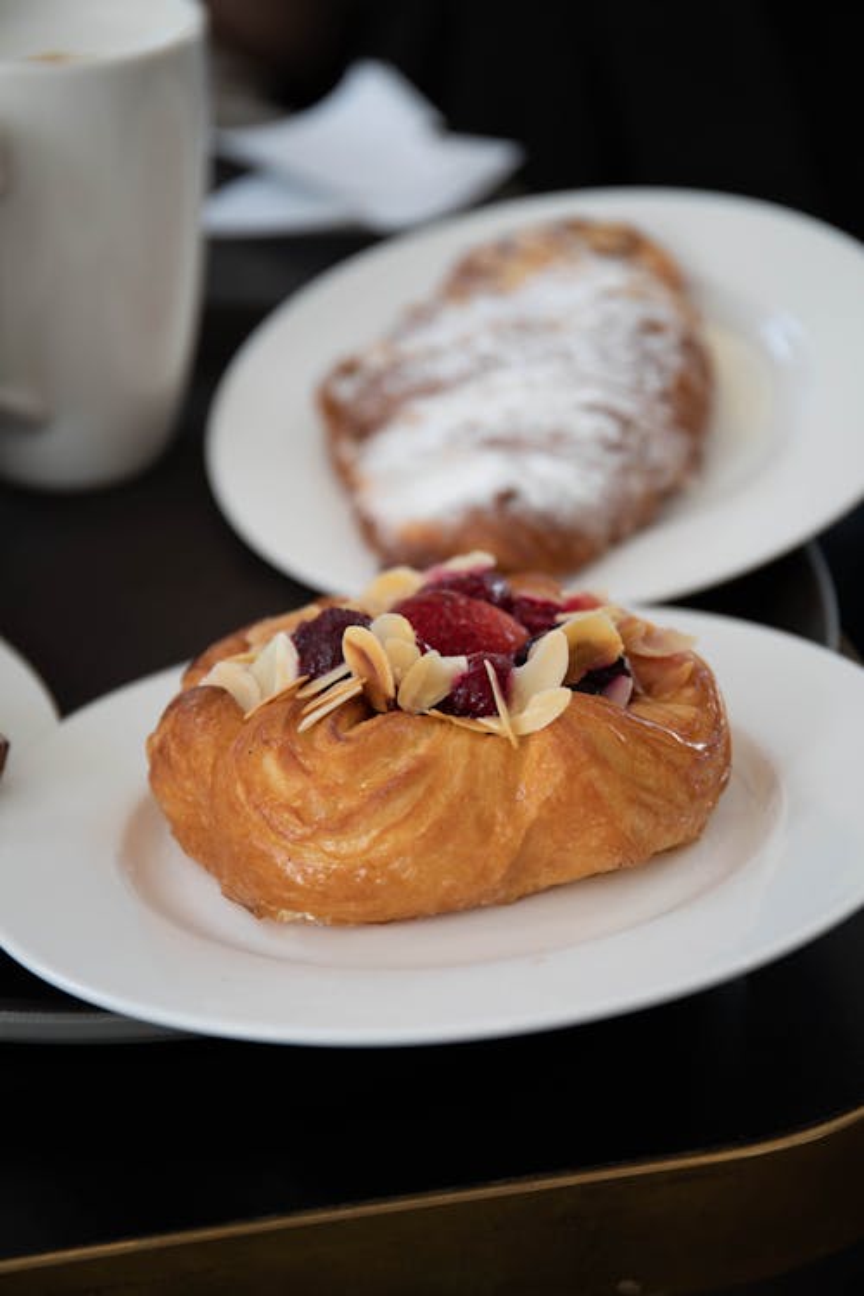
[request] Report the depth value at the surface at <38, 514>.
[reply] approx. 726 mm
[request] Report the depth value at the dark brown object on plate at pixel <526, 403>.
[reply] approx. 715 mm
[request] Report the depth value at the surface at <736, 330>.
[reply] approx. 792 mm
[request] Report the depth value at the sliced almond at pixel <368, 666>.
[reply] approx. 492 mm
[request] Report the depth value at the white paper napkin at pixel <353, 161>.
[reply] approx. 946 mm
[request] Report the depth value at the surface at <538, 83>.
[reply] approx. 1275 mm
